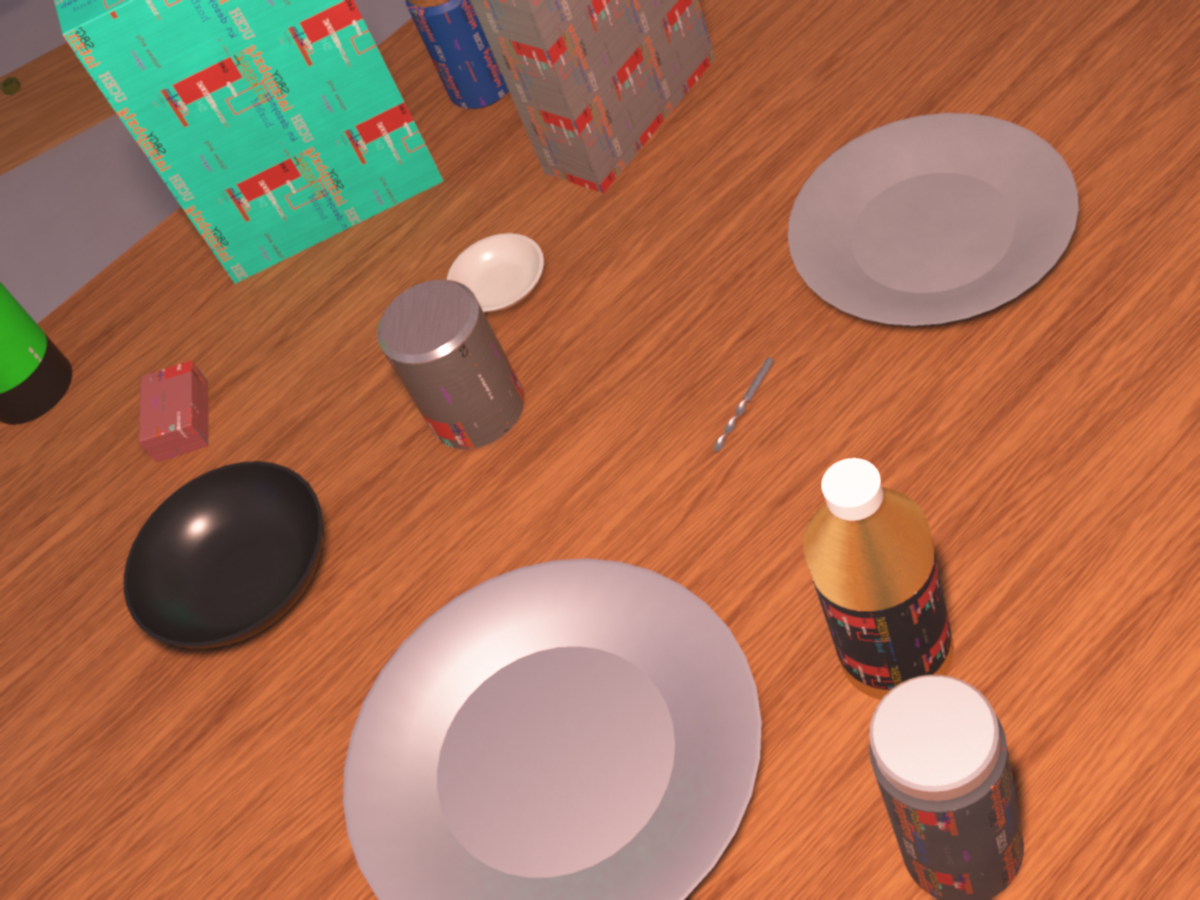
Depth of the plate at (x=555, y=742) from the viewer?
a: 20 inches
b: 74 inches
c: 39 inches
c
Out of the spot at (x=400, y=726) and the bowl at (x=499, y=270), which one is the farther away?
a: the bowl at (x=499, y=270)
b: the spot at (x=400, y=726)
a
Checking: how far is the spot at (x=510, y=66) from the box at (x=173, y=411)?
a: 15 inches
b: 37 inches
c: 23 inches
a
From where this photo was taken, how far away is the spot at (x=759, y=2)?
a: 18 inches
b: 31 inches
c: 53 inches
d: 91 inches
c
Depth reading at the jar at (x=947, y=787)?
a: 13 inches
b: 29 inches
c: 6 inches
b
